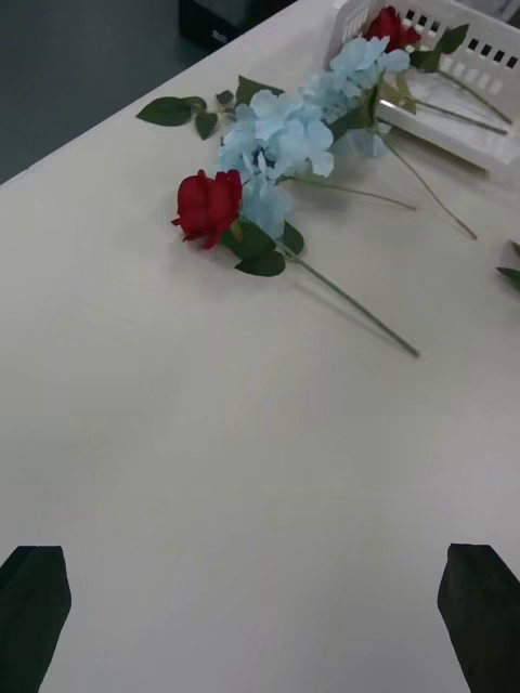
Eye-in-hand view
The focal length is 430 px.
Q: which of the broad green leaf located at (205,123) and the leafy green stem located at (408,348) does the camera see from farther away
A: the broad green leaf
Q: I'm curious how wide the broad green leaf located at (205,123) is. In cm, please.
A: around 2.8 centimetres
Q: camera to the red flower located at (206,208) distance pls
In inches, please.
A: around 17.0 inches
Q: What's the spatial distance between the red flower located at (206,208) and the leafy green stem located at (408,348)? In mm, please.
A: around 263 millimetres
